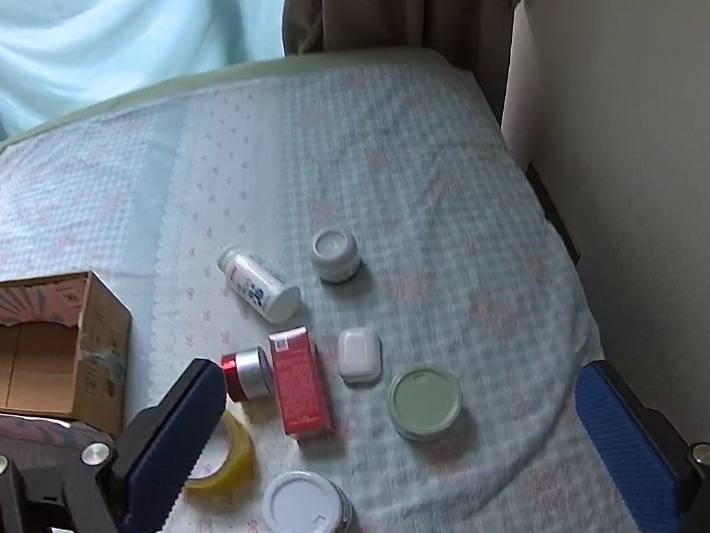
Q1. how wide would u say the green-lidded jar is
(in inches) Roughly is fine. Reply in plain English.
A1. The green-lidded jar is approximately 3 inches in width.

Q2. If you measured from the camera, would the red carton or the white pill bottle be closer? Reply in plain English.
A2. Comparing how far the red carton and the white pill bottle are from the camera, the nearer is the red carton.

